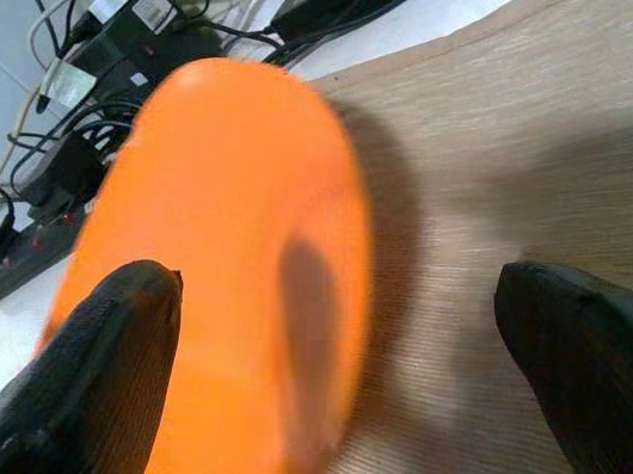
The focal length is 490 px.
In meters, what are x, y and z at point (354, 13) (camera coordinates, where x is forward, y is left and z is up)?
(0.350, -0.027, 0.162)

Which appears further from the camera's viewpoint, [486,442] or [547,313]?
[486,442]

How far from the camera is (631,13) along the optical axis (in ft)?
0.56

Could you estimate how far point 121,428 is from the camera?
68mm

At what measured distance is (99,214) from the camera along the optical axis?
24.2 centimetres

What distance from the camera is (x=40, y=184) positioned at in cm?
40.8

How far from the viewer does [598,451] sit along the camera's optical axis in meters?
0.07

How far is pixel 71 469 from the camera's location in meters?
0.06

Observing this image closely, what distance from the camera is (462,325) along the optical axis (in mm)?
130

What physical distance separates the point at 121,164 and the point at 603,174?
0.21 meters

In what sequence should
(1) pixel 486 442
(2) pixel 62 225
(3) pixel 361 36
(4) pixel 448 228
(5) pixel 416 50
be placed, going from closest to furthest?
(1) pixel 486 442, (4) pixel 448 228, (5) pixel 416 50, (3) pixel 361 36, (2) pixel 62 225

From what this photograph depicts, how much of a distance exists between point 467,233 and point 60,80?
0.50 metres

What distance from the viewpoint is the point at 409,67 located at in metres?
0.25

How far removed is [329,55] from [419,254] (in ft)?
0.80

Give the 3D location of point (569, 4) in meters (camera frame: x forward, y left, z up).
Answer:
(0.196, -0.101, 0.094)

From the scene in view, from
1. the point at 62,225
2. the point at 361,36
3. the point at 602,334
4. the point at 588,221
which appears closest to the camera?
the point at 602,334

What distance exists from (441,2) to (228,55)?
0.880ft

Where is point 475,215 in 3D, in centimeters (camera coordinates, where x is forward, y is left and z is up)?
(15.3, -5.0, 0.7)

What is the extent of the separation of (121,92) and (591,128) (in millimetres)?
470

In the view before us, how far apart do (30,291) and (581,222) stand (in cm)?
45.7

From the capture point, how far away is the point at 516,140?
0.16 meters

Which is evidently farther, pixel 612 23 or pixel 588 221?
pixel 612 23

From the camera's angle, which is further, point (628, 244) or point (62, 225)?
point (62, 225)
